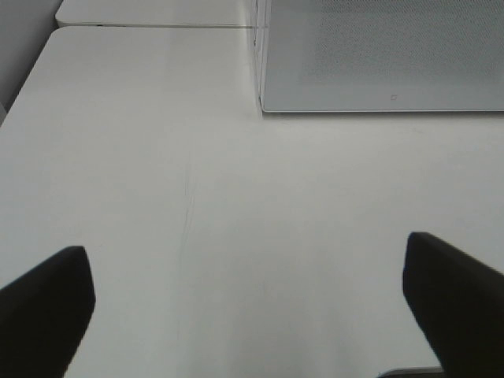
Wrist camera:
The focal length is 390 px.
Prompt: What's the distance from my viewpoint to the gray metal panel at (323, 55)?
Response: About 45.8 centimeters from the camera.

